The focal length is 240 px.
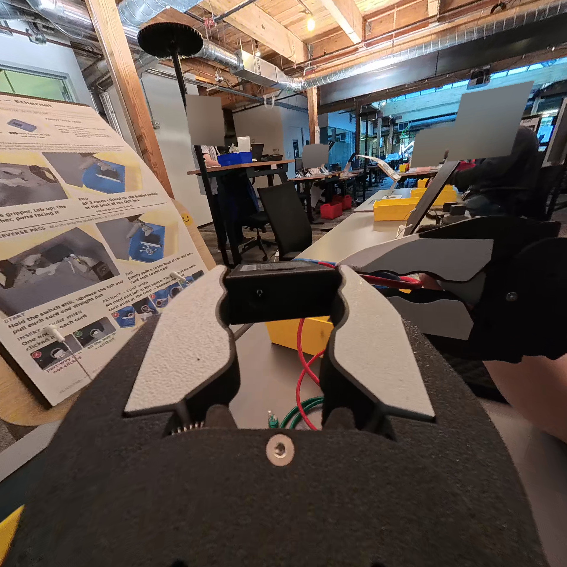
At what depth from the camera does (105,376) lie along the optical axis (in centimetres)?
6.8

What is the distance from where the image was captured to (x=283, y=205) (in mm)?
1583

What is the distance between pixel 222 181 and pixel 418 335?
2.772 metres

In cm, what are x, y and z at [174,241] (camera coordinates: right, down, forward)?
(-19.8, -7.7, 43.2)

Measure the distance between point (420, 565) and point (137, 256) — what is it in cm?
43.3

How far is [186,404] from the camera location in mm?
62

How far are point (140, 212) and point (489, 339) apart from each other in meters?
0.470

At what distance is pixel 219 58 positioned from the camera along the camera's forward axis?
3.641 meters

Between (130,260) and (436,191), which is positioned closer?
(130,260)

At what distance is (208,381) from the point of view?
6.7cm

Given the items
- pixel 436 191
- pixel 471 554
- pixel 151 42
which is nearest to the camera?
pixel 471 554

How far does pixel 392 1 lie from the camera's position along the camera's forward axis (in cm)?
392.3

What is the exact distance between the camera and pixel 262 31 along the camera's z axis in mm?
3984

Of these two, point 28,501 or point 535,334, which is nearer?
point 28,501

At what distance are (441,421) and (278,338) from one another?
18.96 inches

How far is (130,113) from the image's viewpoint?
2425mm

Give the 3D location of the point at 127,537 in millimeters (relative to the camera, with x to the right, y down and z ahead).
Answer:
(-25, 41, 38)

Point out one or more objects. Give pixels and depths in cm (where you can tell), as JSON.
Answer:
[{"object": "red cord", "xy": [400, 284]}, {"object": "black switch", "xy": [279, 299], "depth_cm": 11.9}, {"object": "yellow bin", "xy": [294, 334]}, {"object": "instruction sheet", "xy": [76, 245], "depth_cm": 32.0}]
